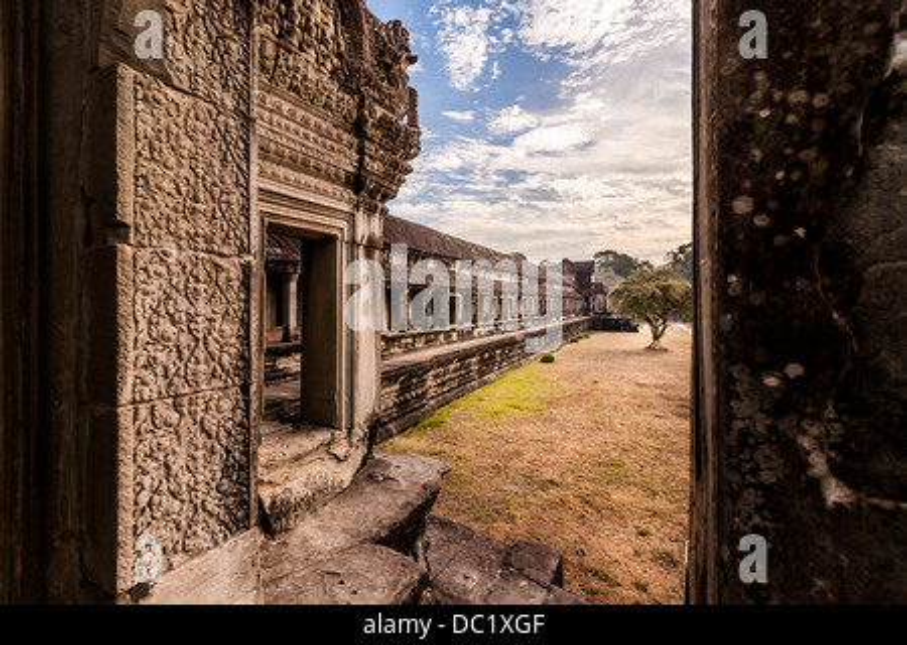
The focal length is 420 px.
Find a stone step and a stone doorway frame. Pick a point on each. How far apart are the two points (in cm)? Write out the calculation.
Stone step: at (359, 539), depth ≈ 235.2 cm
Stone doorway frame: at (315, 305), depth ≈ 293.0 cm
Gap in the image plane ≈ 141.9 cm
Depth gap = 293.0 − 235.2 = 57.8 cm
Straight-line distance = √(gap in the image plane² + depth gap²) = √(141.9² + 57.8²) = 153.2 cm
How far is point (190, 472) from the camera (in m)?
1.655
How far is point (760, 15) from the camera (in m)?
1.374
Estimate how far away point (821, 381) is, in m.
1.342
